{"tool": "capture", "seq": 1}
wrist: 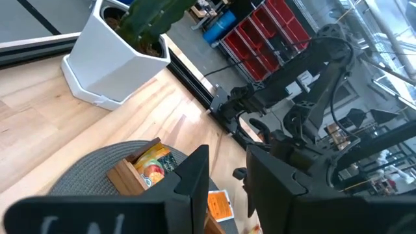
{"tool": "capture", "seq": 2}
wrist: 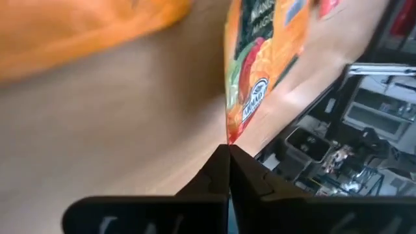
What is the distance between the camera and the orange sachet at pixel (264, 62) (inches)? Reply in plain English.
The photo places the orange sachet at pixel (264, 62) at a depth of 4.6 in.
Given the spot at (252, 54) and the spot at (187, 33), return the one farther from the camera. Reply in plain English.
Out of the spot at (252, 54) and the spot at (187, 33), the one further from the camera is the spot at (252, 54).
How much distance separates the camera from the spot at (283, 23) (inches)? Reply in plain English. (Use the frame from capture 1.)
The photo places the spot at (283, 23) at a depth of 159.7 in.
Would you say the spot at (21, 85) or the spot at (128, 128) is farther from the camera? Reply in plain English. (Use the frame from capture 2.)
Of the spot at (21, 85) and the spot at (128, 128), the more remote from the camera is the spot at (128, 128).
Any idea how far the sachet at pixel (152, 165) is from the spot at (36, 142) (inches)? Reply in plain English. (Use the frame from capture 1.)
The sachet at pixel (152, 165) and the spot at (36, 142) are 6.0 in apart.
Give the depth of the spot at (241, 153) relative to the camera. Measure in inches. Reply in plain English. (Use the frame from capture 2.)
Along the camera's viewing axis, the spot at (241, 153) is 3.6 in out.
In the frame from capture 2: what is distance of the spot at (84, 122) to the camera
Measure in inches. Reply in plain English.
The depth of the spot at (84, 122) is 2.5 in.
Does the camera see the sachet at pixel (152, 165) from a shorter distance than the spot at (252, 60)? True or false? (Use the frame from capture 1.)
true
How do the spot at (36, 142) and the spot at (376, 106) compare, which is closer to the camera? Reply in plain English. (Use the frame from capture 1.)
Of the spot at (36, 142) and the spot at (376, 106), the lower depth value goes to the spot at (36, 142).
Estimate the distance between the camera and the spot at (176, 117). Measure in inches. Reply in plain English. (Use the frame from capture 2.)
The depth of the spot at (176, 117) is 3.6 in.
